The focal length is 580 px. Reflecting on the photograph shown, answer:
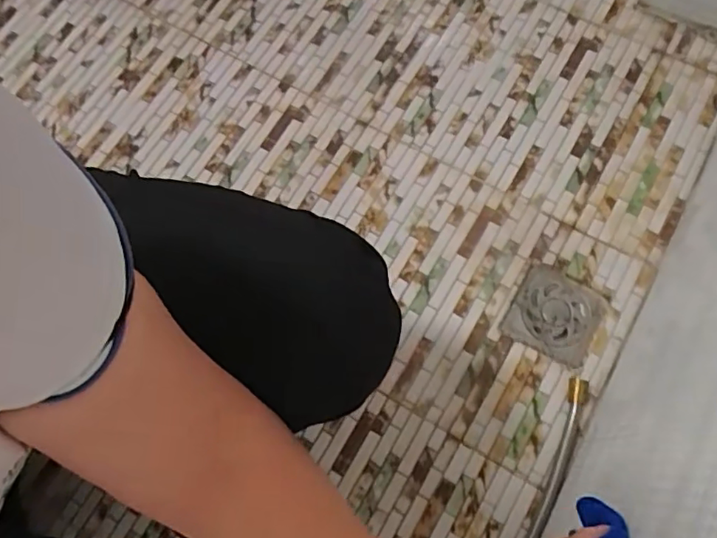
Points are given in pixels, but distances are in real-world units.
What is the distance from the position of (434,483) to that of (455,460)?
3.4cm

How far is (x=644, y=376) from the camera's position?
661 millimetres

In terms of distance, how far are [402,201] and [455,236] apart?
0.08 m

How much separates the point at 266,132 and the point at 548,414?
1.658 ft

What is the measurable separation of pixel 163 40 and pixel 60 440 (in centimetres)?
74.1

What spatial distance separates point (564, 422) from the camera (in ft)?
2.12

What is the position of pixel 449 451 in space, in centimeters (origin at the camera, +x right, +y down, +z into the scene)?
(10.1, 20.3, 64.6)

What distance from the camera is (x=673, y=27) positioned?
0.83m

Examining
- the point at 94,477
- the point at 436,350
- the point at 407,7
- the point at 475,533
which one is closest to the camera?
the point at 94,477

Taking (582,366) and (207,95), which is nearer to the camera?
(582,366)

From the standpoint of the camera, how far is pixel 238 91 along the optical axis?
0.82m

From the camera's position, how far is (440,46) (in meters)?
0.83

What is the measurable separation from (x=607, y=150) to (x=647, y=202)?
8.7 cm

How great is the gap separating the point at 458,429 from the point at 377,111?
16.92 inches

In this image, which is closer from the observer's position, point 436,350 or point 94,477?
point 94,477

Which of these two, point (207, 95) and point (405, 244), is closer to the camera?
point (405, 244)

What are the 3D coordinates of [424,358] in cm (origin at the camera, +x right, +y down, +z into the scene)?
(7.7, 10.5, 68.1)

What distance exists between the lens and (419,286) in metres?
0.71

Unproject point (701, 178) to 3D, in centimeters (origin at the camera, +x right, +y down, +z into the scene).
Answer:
(44.0, -11.6, 74.3)

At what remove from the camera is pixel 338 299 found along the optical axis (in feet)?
1.29

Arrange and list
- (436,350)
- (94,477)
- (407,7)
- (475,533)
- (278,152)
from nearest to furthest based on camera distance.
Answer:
(94,477) → (475,533) → (436,350) → (278,152) → (407,7)

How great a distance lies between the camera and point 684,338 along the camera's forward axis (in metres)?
0.67

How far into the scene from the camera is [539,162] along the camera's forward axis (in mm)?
752
